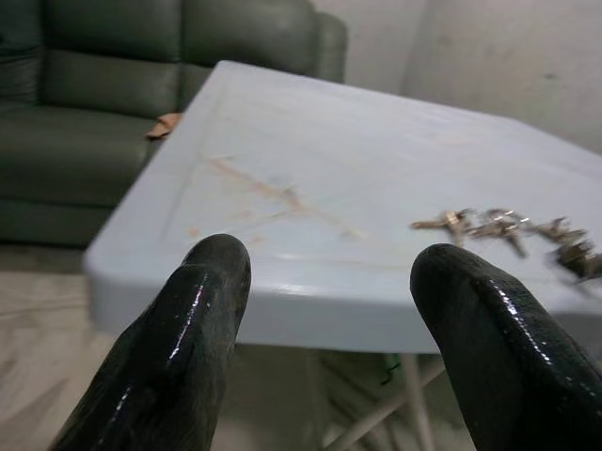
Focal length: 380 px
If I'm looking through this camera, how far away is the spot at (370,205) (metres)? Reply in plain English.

Seen from the camera, the spot at (370,205) lies at a depth of 0.323 m.

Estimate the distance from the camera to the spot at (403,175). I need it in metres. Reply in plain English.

From the lens, the spot at (403,175) is about 0.416 m away.

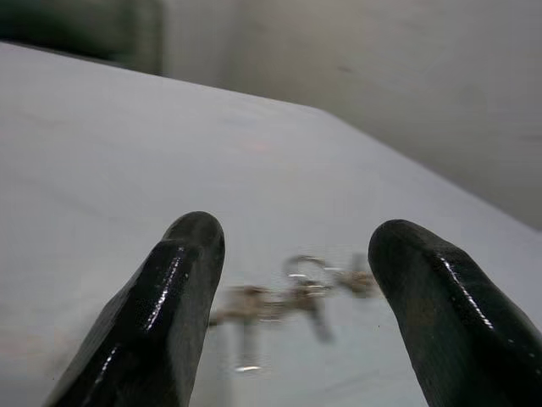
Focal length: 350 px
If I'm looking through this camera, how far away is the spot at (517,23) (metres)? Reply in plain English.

Seen from the camera, the spot at (517,23) lies at a depth of 0.833 m.

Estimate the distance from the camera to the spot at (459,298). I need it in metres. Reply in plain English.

From the lens, the spot at (459,298) is about 0.065 m away.

